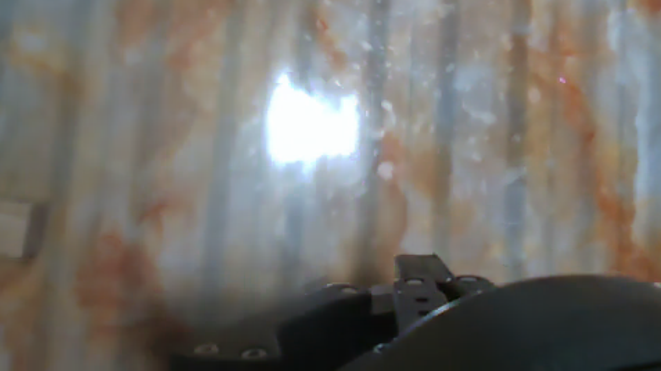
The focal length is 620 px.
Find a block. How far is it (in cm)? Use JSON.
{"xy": [4, 231], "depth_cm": 32.9}
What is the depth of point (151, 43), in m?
0.379
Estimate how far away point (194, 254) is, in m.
0.366
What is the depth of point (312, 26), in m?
0.389
